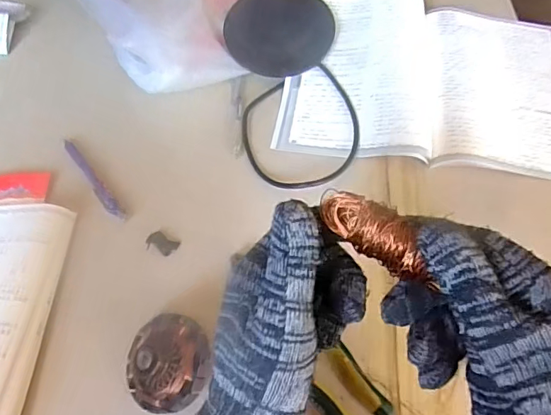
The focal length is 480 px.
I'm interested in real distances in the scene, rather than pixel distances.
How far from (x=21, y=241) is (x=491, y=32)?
0.63m

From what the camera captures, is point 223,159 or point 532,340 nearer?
point 532,340

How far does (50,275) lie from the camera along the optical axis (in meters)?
0.46

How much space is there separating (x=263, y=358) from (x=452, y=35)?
0.56 m

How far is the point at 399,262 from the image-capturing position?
0.785 feet

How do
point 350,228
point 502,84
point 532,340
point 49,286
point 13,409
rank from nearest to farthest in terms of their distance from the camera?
1. point 532,340
2. point 350,228
3. point 13,409
4. point 49,286
5. point 502,84

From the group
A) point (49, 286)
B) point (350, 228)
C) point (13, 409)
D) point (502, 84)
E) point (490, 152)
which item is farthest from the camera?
point (502, 84)

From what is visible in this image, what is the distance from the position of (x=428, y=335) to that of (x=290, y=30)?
1.615ft

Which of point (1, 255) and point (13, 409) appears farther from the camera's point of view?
point (1, 255)

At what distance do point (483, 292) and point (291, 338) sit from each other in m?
0.09

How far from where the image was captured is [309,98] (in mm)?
593

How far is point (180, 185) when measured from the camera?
53.4 cm

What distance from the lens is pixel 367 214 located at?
9.55 inches

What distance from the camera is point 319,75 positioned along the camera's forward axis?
1.985 ft

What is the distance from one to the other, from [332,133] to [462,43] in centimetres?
23.2

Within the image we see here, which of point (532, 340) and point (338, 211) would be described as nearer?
point (532, 340)

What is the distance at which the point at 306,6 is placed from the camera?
64.3 cm

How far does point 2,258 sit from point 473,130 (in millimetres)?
508

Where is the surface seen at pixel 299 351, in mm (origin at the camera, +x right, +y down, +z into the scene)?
(11, 67, 226)

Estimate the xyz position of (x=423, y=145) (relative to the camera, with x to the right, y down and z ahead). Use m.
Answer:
(0.165, -0.070, 0.537)

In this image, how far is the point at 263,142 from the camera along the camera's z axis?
1.857 ft

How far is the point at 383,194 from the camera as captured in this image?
0.52m

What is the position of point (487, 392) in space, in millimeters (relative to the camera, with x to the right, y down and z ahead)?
(94, 82, 213)
